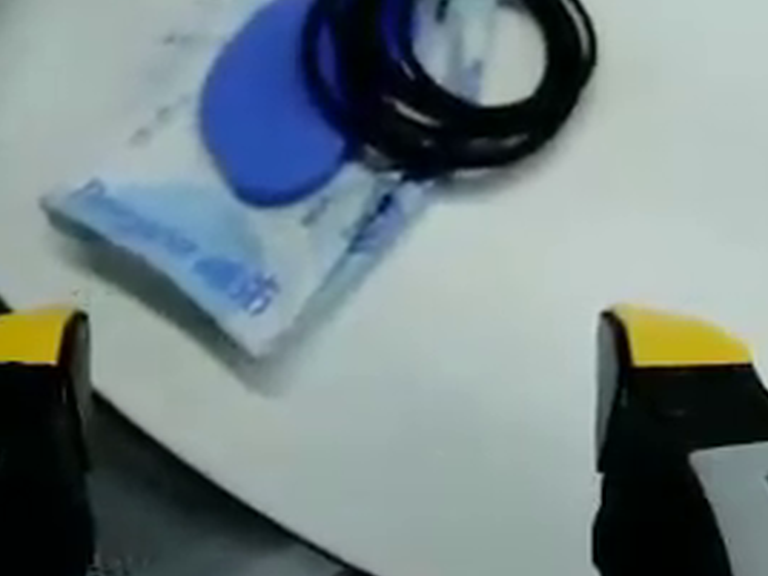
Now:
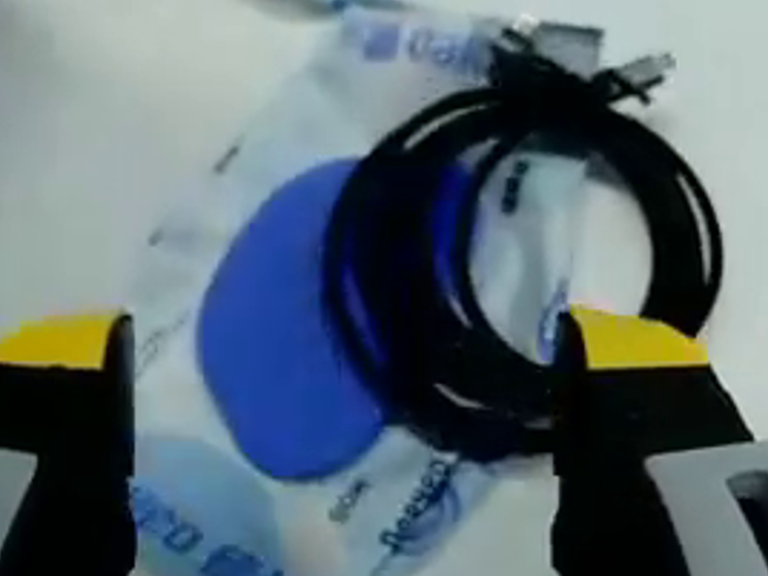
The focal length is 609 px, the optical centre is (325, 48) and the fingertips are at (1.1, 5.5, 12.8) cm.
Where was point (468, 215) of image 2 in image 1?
[411, 14]
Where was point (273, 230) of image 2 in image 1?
[262, 30]
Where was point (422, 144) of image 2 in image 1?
out of view
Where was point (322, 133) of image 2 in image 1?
out of view
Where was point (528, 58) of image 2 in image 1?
out of view
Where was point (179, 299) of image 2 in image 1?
[183, 84]
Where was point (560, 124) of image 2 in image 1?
out of view
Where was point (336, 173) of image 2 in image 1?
out of view
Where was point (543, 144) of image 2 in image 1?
out of view
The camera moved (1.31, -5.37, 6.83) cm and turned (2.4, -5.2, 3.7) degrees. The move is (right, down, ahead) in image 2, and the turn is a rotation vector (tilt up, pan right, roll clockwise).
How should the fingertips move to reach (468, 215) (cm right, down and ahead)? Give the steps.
Same point in image 1: (411, 14)
Lens distortion: small
Without the rotation = (411, 14) rotated by (-2.4, 5.2, -3.7) degrees = (466, 32)
Disparity in y = 32 - 215 = -183 px
Pixels from centre = 32 - 48 = -16 px
Depth = (focal length * move down - pixels from centre * move ahead) / disparity = (609 * (-5.37) - (-16) * 6.83) / (-183) = (-3270.33 - (-109.28)) / (-183) = -3161.05 / (-183) = 17.3 cm
Right of the camera ≈ 4.3 cm
Down from the camera ≈ 5.0 cm
From the fingertips = (right, down, depth) - fingertips = (4.3, 5.0, 17.3) - (1.1, 5.5, 12.8) = (3.2, -0.5, 4.5) cm
Between the fingers? no
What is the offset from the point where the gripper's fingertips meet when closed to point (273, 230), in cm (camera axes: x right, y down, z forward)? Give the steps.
Same point in image 1: (262, 30)
Lens distortion: small
Without the rotation = (262, 30) rotated by (-2.4, 5.2, -3.7) degrees = (317, 58)
Disparity in y = 58 - 230 = -172 px
Pixels from centre = 58 - 48 = 10 px
Depth = (focal length * move down - pixels from centre * move ahead) / disparity = (609 * (-5.37) - 10 * 6.83) / (-172) = (-3270.33 - 68.3) / (-172) = -3338.63 / (-172) = 19.4 cm
Right of the camera ≈ -1.7 cm
Down from the camera ≈ 6.0 cm
From the fingertips = (right, down, depth) - fingertips = (-1.7, 6.0, 19.4) - (1.1, 5.5, 12.8) = (-2.8, 0.5, 6.6) cm
Between the fingers? no
